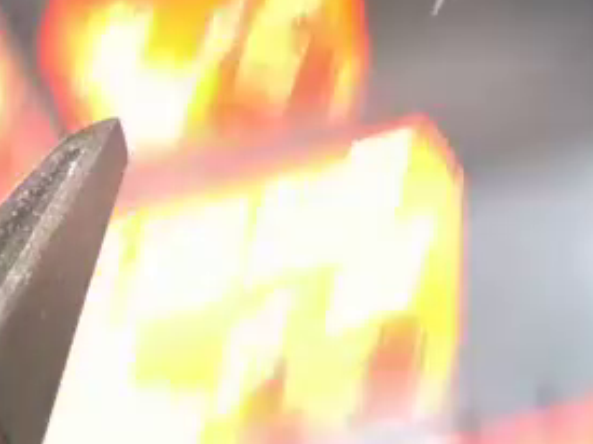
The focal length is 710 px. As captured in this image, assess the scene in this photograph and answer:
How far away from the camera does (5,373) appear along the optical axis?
0.264 ft

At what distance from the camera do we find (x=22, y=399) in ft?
0.280

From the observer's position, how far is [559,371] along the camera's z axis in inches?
11.59

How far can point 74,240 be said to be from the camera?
101mm

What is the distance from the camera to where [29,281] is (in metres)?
0.086

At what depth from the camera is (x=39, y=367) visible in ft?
0.296
